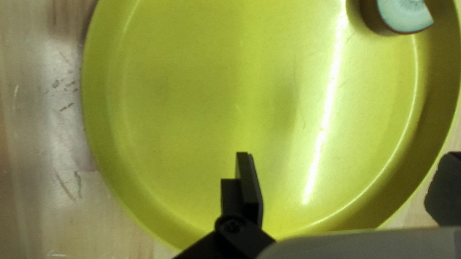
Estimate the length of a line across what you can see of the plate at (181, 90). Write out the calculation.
Physical span ≈ 25.0 cm
Edges: (84, 125), (449, 125)
Span in the image = 449 - 84 = 365 px
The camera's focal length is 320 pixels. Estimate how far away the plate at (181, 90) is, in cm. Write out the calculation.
Depth = focal length · physical span / span in the image = 320 · 25.0 / 365 = 21.9 cm
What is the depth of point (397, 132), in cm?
24.3
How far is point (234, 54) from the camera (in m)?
0.218
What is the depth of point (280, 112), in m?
0.233
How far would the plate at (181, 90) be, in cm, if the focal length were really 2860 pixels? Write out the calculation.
Depth = focal length · physical span / span in the image = 2860 · 25.0 / 365 = 195.9 cm
